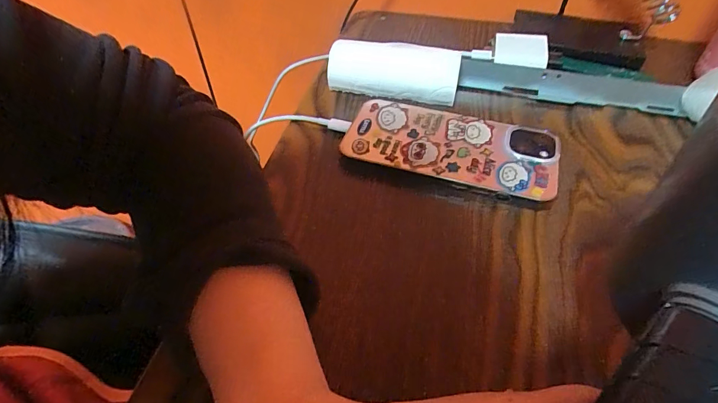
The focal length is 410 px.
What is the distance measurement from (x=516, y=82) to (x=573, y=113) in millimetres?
49

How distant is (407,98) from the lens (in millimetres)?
308

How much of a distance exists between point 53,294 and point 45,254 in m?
0.046

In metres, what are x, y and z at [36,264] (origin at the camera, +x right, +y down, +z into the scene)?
(-0.338, 0.066, 0.430)

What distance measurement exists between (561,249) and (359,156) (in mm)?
135

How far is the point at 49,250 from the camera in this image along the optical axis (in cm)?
42.8

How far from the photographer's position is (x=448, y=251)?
245mm

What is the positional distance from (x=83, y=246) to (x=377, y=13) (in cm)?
38.6

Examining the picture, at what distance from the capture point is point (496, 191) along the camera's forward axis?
0.815 ft

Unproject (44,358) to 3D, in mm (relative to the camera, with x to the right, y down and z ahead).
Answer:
(-252, 126, 328)

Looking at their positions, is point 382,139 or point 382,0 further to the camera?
point 382,0

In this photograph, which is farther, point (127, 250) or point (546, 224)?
point (127, 250)

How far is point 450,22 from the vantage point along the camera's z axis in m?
0.386

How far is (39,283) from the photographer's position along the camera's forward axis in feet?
1.425

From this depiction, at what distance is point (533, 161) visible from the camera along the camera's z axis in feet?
0.859

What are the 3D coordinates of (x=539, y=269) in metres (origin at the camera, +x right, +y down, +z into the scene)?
(0.100, 0.037, 0.226)

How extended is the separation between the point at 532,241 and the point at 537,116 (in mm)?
119

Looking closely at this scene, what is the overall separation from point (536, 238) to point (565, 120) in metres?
0.117

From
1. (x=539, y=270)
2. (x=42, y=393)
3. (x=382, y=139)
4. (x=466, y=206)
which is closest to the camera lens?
(x=539, y=270)

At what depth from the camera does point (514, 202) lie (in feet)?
0.809

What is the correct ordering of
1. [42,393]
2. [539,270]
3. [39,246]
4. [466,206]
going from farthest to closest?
[39,246] → [42,393] → [466,206] → [539,270]

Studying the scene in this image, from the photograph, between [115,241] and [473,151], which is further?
[115,241]

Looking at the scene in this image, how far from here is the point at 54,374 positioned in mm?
325
